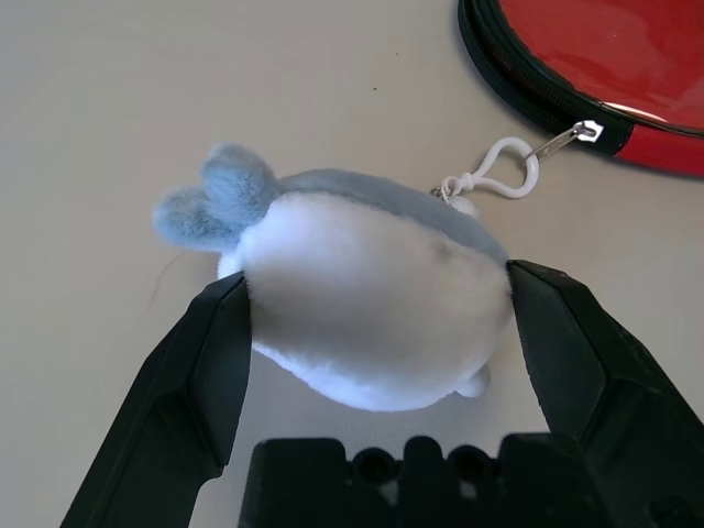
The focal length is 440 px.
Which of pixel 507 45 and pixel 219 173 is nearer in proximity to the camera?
pixel 219 173

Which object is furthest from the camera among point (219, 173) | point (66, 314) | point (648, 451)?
point (66, 314)

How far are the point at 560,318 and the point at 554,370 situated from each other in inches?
0.44

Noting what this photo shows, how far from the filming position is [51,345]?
14.9cm

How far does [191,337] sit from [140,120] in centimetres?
14.2

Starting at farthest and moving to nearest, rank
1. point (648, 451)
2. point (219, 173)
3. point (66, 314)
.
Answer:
point (66, 314)
point (219, 173)
point (648, 451)

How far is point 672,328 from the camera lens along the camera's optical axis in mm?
163

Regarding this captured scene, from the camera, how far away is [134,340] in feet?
0.49

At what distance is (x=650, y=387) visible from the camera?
0.226 feet

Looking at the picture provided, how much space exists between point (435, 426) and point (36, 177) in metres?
0.18

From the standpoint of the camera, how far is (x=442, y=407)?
0.15m

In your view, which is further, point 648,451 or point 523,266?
point 523,266

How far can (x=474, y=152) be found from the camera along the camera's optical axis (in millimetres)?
192

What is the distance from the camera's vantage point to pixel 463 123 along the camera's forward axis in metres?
0.20

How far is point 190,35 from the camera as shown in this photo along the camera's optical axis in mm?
209

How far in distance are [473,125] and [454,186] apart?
37 mm

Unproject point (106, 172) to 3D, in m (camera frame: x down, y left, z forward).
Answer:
(-0.039, 0.101, 0.177)

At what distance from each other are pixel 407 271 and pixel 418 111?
120 millimetres

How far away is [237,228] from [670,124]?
0.18m

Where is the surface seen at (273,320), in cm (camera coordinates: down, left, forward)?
(1.4, 2.0, 11.0)

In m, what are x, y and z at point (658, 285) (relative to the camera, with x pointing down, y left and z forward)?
(0.007, -0.120, 0.169)

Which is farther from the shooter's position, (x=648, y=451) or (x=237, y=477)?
(x=237, y=477)

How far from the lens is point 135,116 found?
0.619 ft
